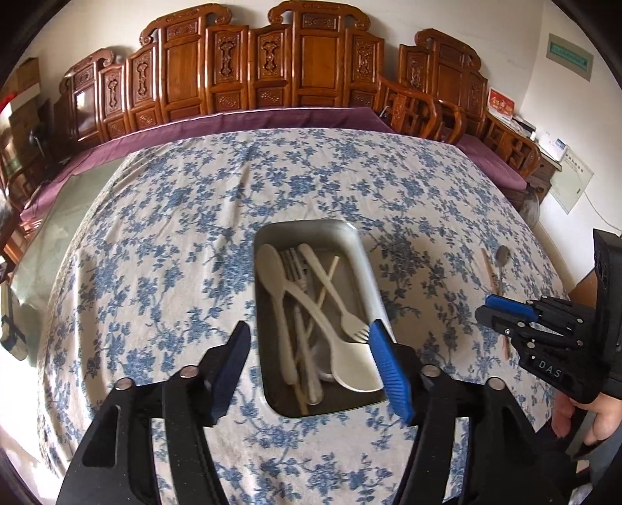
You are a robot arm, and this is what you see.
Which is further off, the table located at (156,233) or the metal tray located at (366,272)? table
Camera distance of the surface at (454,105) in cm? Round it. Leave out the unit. 65
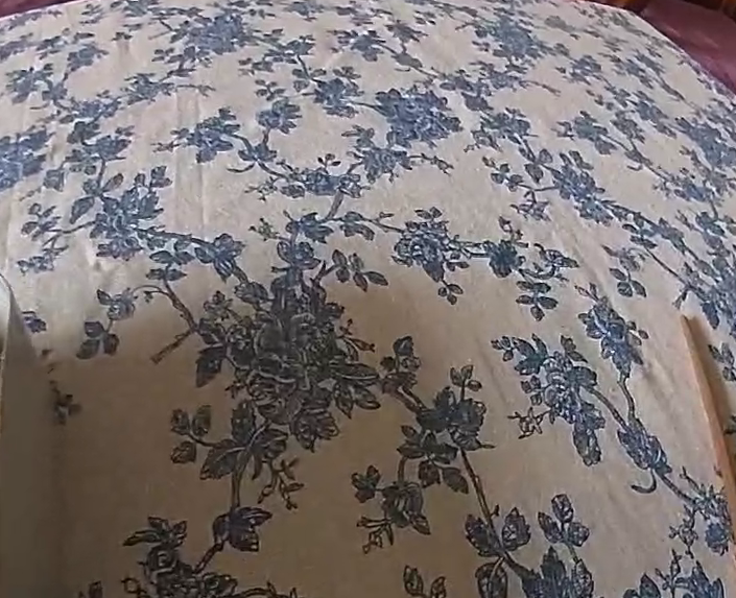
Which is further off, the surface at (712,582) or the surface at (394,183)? surface at (394,183)
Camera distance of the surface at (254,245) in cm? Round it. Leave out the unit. 27
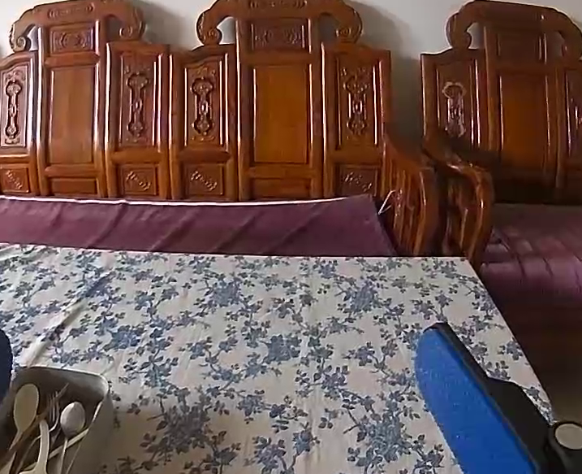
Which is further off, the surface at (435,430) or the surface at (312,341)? surface at (312,341)
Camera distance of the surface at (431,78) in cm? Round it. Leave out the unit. 150
